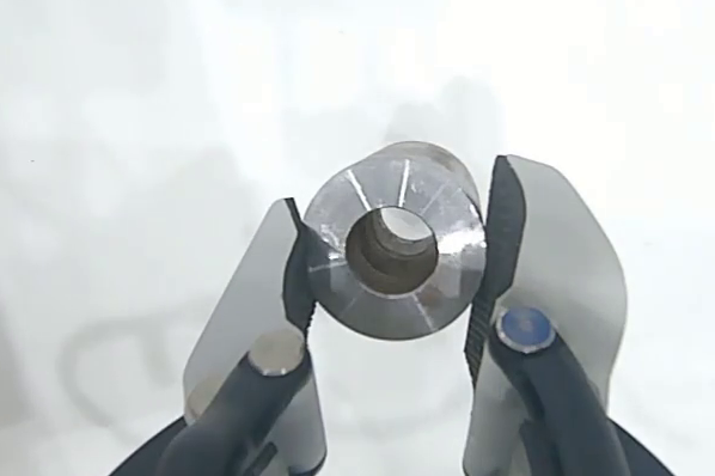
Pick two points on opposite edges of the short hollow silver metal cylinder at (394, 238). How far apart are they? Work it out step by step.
Physical span ≈ 3.9 cm
Endpoints: (385, 147), (406, 340)
Span in pixels = √((406 − 385)² + (340 − 147)²) = 194 px
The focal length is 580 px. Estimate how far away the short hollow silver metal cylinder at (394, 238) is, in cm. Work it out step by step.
Distance from the camera = focal length × physical span / span in pixels = 580 × 3.9 / 194 = 11.7 cm
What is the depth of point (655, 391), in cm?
19.8
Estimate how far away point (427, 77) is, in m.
0.177
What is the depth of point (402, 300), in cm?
11.7
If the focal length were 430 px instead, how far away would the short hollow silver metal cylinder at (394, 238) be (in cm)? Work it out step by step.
Distance from the camera = focal length × physical span / span in pixels = 430 × 3.9 / 194 = 8.6 cm
